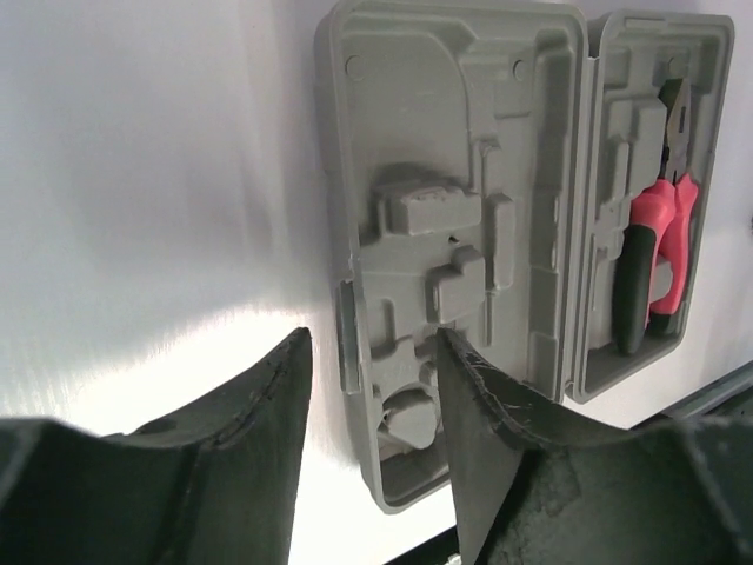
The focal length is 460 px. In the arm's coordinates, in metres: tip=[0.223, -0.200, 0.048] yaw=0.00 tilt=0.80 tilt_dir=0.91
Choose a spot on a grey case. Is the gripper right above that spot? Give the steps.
Grey case: pixel (492, 130)
Where the gripper would land: (342, 320)
Offset right in the picture ≈ 0.077 m
Offset up in the picture ≈ 0.068 m
Picture right, in the arm's axes = (cos(yaw), sin(yaw)) = (cos(0.00), sin(0.00)) = (1.000, 0.000)
Picture up, in the arm's axes = (-sin(yaw), cos(yaw)) = (0.000, 1.000)
Move = offset right × picture right + offset up × picture up = 0.077 × (1.000, 0.000) + 0.068 × (0.000, 1.000) = (0.077, 0.068) m
Target = tip + move = (0.223, -0.200) + (0.077, 0.068) = (0.300, -0.132) m
Length of the move = √(0.077² + 0.068²) = 0.103 m
Lined up (within 0.02 m)? 0.103 ≥ 0.02, so no
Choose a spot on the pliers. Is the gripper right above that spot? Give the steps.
Pliers: pixel (657, 232)
Where the gripper would land: (342, 320)
Offset right in the picture ≈ 0.194 m
Offset up in the picture ≈ 0.016 m
Picture right, in the arm's axes = (cos(yaw), sin(yaw)) = (cos(0.00), sin(0.00)) = (1.000, 0.000)
Picture up, in the arm's axes = (-sin(yaw), cos(yaw)) = (0.000, 1.000)
Move = offset right × picture right + offset up × picture up = 0.194 × (1.000, 0.000) + 0.016 × (0.000, 1.000) = (0.194, 0.016) m
Target = tip + move = (0.223, -0.200) + (0.194, 0.016) = (0.417, -0.184) m
Length of the move = √(0.194² + 0.016²) = 0.195 m
Lined up (within 0.02 m)? 0.195 ≥ 0.02, so no
